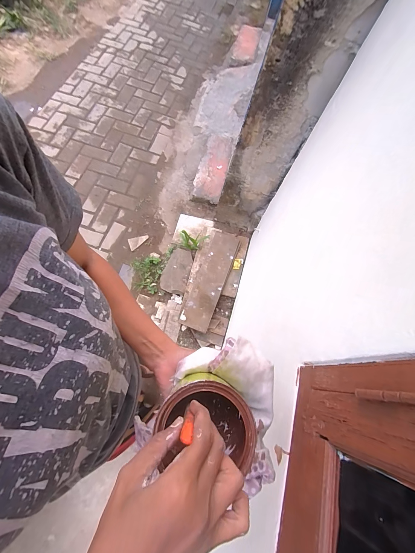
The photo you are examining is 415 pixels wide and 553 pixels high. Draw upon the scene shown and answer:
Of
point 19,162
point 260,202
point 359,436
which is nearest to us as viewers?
point 19,162

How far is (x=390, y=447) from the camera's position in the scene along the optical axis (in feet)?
0.806

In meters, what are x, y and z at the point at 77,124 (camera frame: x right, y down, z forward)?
(-0.980, -1.147, 1.879)

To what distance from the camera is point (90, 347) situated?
0.731ft

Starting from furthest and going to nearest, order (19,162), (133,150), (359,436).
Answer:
(133,150) → (359,436) → (19,162)

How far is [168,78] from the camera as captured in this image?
227.8 centimetres

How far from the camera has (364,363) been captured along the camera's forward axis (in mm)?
316

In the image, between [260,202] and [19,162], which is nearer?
[19,162]

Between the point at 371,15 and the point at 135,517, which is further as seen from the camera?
the point at 371,15

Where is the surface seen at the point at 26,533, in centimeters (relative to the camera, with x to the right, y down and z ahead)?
(-72.1, 102.4, 99.5)

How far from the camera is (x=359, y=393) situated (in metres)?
0.299

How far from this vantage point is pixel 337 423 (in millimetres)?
327

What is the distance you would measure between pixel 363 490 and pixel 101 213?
5.628ft

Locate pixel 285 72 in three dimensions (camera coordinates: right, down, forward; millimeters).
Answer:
(248, -652, 796)

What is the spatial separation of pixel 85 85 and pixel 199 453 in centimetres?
270.9

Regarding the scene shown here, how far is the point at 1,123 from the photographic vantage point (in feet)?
0.554

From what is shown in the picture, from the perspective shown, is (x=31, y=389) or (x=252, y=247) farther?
(x=252, y=247)

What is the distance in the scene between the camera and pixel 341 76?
76.5cm

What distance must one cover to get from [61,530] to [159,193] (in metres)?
1.786

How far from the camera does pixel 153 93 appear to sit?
2.149 metres

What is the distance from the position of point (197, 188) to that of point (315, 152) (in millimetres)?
821

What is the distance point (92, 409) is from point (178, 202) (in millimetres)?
1600

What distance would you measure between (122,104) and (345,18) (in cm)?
190.1
